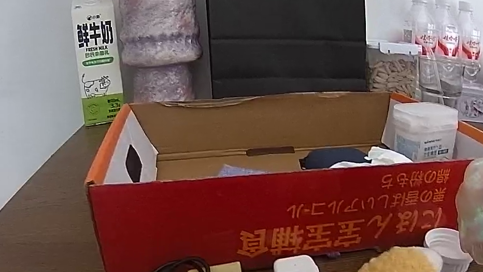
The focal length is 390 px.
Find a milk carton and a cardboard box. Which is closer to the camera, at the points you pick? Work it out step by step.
Milk carton: at (93, 12), depth ≈ 57.1 cm
Cardboard box: at (159, 204), depth ≈ 22.1 cm
Comparison: 22.1 < 57.1
Closer: cardboard box
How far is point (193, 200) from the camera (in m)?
0.221
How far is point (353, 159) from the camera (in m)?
0.342
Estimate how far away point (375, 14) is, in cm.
62.4
